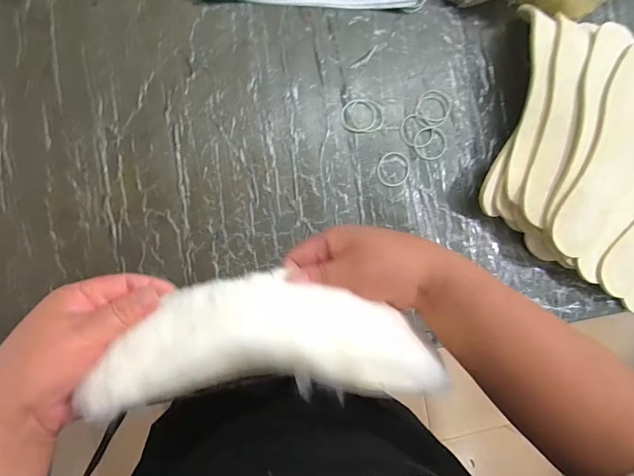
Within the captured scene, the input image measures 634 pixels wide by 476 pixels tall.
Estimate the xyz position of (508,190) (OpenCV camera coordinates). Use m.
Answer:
(0.219, -0.055, 0.445)

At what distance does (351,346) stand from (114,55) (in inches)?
16.55

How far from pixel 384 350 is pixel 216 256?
10.04 inches

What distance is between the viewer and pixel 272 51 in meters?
0.46

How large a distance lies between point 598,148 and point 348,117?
280mm

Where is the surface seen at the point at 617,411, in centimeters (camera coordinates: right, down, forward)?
(21.1, 12.2, 27.3)

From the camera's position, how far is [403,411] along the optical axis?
514mm

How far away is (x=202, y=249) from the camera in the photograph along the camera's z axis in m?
0.43

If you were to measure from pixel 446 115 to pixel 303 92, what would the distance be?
0.18m

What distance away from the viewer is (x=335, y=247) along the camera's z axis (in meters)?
0.28

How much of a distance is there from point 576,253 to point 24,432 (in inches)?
21.17

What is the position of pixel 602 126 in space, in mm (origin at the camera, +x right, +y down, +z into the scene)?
(318, -124, 434)

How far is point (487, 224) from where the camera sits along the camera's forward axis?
479mm

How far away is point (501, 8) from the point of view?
19.49 inches

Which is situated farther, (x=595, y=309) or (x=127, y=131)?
(x=595, y=309)

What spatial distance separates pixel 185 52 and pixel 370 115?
8.94 inches

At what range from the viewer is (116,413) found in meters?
0.23

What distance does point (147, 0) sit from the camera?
0.44 m

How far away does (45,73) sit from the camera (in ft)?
1.39

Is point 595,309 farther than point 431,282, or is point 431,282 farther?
point 595,309

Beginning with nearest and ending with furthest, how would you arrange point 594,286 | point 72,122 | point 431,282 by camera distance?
point 431,282, point 72,122, point 594,286

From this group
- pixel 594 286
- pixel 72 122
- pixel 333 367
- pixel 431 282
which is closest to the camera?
pixel 333 367

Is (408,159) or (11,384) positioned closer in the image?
(11,384)
